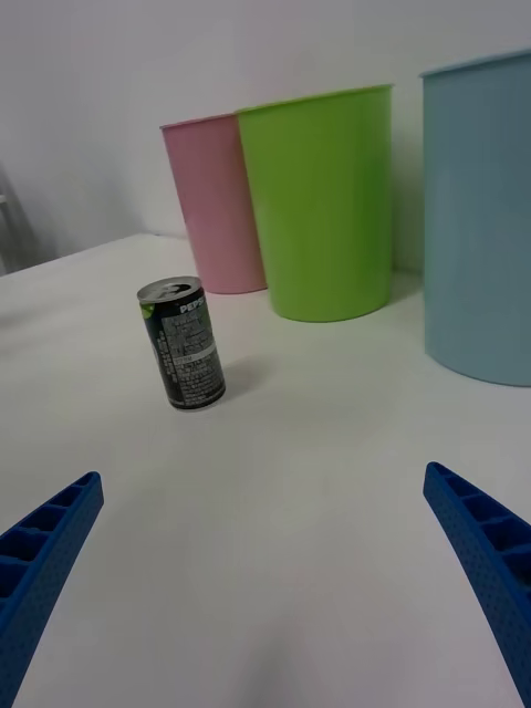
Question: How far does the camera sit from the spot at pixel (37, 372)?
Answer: 49 cm

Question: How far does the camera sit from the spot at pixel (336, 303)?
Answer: 48 cm

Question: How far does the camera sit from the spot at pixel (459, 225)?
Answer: 31 cm

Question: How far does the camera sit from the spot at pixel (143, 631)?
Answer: 21 cm

